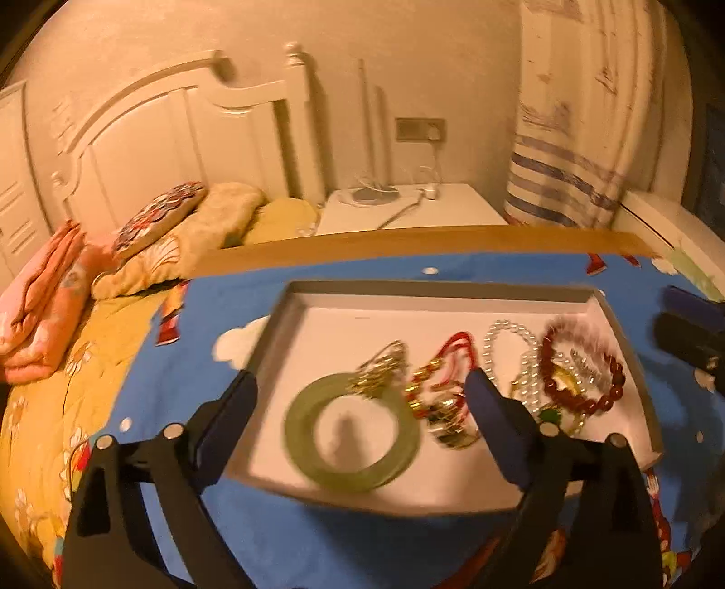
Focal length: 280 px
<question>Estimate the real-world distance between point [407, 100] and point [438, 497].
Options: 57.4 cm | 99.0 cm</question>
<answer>99.0 cm</answer>
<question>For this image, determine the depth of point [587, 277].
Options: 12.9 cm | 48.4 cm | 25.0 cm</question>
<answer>25.0 cm</answer>
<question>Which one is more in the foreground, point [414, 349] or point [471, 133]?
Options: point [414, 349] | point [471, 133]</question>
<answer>point [414, 349]</answer>
